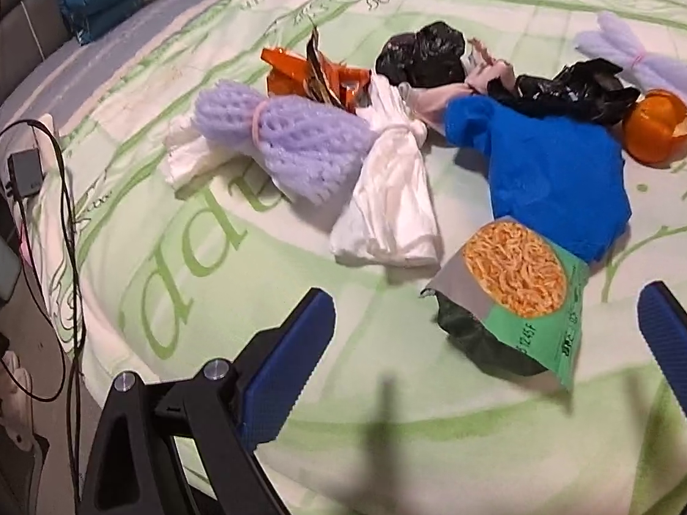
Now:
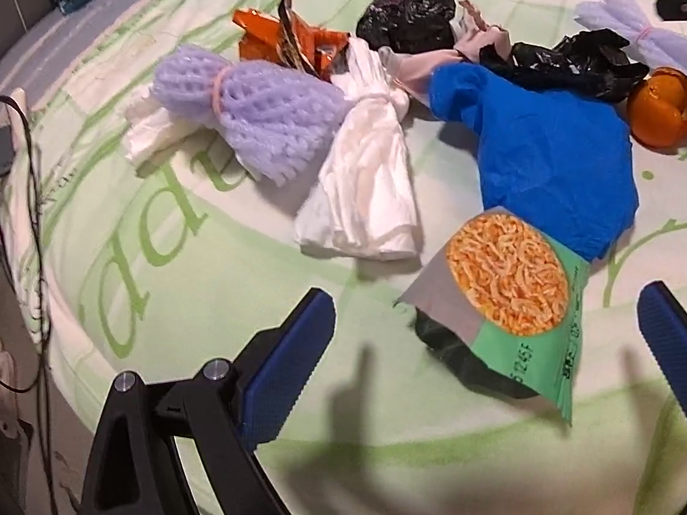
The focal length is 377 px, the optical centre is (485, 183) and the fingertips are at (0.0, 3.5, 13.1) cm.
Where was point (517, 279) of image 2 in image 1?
[522, 274]
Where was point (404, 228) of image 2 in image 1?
[426, 237]
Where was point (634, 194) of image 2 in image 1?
[626, 204]
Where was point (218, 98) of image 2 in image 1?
[257, 129]
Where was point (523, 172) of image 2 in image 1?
[527, 188]
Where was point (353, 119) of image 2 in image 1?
[380, 147]
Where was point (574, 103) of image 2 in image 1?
[570, 127]
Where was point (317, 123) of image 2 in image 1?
[348, 151]
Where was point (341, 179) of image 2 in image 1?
[372, 197]
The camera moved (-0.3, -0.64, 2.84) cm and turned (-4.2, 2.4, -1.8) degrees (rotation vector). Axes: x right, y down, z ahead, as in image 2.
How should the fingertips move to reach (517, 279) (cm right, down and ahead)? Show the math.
Match in image 1: (522, 274)
Lens distortion: small
With the camera's turn undone = (522, 274) rotated by (4.2, -2.4, 1.8) degrees = (503, 246)
Disparity in y = 246 - 279 = -33 px
Pixels from centre = 246 - 183 = 63 px
Depth = (focal length × move down - pixels from centre × move ahead) / disparity = (377 × (-0.64) - 63 × 2.84) / (-33) = (-241.28 - 178.92) / (-33) = -420.2 / (-33) = 12.7 cm
Right of the camera = (x - centre x) × depth / focal length = (517 - 485) × 12.7 / 377 = 1.1 cm
Down from the camera = (y - centre y) × depth / focal length = (279 - 183) × 12.7 / 377 = 3.2 cm
Offset = (right, down, depth) - fingertips = (1.1, 3.2, 12.7) - (0.0, 3.5, 13.1) = (1.1, -0.3, -0.4) cm
Between the fingers? yes
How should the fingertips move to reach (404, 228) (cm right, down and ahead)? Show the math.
Match in image 1: (426, 237)
Lens distortion: small
With the camera's turn undone = (426, 237) rotated by (4.2, -2.4, 1.8) degrees = (409, 207)
Disparity in y = 207 - 228 = -21 px
Pixels from centre = 207 - 183 = 24 px
Depth = (focal length × move down - pixels from centre × move ahead) / disparity = (377 × (-0.64) - 24 × 2.84) / (-21) = (-241.28 - 68.16) / (-21) = -309.44 / (-21) = 14.7 cm
Right of the camera = (x - centre x) × depth / focal length = (404 - 485) × 14.7 / 377 = -3.2 cm
Down from the camera = (y - centre y) × depth / focal length = (228 - 183) × 14.7 / 377 = 1.8 cm
Offset = (right, down, depth) - fingertips = (-3.2, 1.8, 14.7) - (0.0, 3.5, 13.1) = (-3.2, -1.7, 1.6) cm
Between the fingers? no
